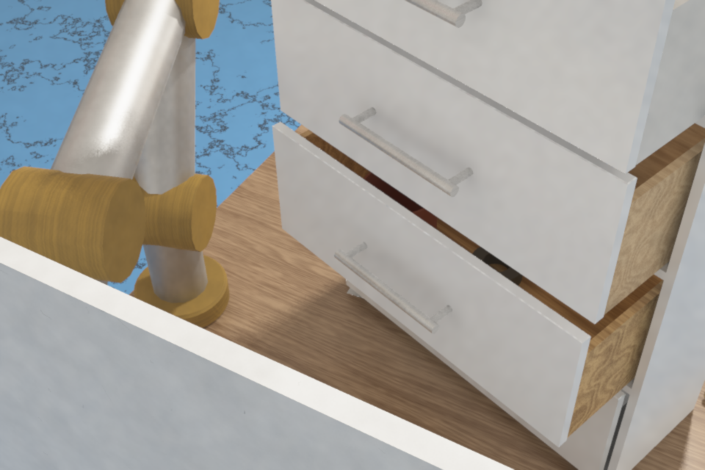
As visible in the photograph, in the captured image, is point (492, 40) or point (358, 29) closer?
point (492, 40)

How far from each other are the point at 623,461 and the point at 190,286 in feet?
1.925

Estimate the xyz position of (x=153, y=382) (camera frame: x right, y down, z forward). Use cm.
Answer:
(-14.3, 10.6, 67.1)

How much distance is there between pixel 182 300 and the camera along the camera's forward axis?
4.124 feet

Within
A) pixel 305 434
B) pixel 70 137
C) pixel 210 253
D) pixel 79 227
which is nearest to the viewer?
pixel 305 434

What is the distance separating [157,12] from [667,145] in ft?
1.827

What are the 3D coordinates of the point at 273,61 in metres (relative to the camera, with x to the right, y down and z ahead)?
(-0.276, -0.608, 3.268)

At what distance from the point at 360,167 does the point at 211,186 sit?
19.5 cm

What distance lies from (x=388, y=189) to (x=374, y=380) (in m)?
0.254

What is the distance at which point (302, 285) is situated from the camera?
1.327 m

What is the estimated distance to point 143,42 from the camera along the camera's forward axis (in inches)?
39.20

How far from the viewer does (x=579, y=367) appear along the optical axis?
829 millimetres

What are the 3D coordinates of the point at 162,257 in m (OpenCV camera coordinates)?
(-0.244, 0.029, 1.201)

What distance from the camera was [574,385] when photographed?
0.846 metres

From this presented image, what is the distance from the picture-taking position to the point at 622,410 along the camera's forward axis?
3.287 feet

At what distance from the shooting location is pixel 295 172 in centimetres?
105.0

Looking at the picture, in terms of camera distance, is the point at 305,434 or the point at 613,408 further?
the point at 613,408

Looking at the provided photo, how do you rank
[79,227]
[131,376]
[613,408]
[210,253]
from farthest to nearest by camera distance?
[210,253], [613,408], [79,227], [131,376]

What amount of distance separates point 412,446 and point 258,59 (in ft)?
9.339

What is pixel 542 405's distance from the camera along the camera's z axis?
2.933 ft

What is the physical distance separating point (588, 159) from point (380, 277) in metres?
0.353

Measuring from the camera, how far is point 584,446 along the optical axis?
1053mm

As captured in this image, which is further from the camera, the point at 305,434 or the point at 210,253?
the point at 210,253
